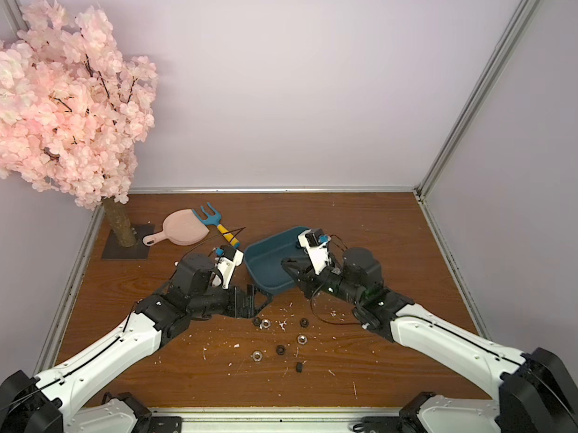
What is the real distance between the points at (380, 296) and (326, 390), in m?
0.316
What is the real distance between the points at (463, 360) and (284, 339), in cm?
46.4
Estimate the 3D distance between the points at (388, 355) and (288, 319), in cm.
26.3
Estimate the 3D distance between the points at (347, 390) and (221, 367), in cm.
30.8
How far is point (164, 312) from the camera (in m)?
0.587
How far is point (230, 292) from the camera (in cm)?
69.3
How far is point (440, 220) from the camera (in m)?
1.201
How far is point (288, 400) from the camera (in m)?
0.810
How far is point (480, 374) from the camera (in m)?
0.461
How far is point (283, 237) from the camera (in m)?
1.027
